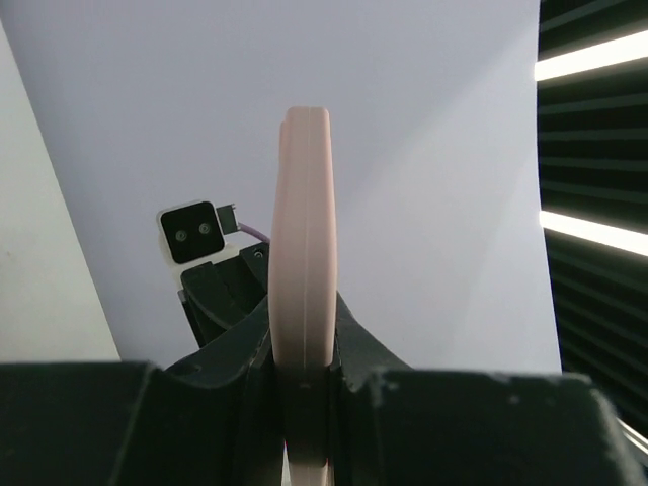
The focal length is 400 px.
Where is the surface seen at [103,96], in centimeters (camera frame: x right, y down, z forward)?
(-36.6, -25.3, 66.1)

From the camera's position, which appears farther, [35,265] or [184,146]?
[184,146]

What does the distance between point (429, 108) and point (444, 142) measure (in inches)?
2.93

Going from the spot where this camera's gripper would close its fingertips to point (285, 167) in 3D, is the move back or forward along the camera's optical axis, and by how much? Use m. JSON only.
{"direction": "back", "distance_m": 0.061}

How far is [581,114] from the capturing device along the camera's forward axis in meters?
2.106

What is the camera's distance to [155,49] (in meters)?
0.659

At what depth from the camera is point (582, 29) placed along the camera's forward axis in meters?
1.988

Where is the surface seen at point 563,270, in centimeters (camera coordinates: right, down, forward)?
(150.0, 14.4, 245.0)

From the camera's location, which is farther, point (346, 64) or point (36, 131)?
point (346, 64)

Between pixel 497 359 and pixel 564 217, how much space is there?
183.1 centimetres

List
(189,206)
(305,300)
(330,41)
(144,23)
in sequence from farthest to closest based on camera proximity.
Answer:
(330,41)
(144,23)
(189,206)
(305,300)

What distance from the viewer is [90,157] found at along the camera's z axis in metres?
0.677

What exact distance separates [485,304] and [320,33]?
0.667 meters

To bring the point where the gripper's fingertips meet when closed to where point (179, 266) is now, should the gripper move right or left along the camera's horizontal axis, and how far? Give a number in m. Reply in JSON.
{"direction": "left", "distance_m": 0.102}

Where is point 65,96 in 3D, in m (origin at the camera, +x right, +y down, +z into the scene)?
(-0.424, -0.249, 0.650)

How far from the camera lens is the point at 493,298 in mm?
910

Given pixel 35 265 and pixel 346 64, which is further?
pixel 346 64

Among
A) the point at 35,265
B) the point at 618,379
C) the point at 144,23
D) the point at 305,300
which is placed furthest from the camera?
the point at 618,379

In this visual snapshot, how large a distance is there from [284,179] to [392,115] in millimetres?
743

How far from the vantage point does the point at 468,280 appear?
2.918 ft

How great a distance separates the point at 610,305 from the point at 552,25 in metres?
1.559

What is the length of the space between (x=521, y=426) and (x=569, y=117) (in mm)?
2661

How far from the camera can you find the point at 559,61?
2106 mm

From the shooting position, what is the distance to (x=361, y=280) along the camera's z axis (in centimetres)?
83.7

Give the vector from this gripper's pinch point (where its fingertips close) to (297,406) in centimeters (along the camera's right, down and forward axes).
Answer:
(0.0, 1.7, -6.3)

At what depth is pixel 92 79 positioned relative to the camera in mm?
652

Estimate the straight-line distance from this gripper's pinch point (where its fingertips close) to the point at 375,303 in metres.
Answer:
0.723
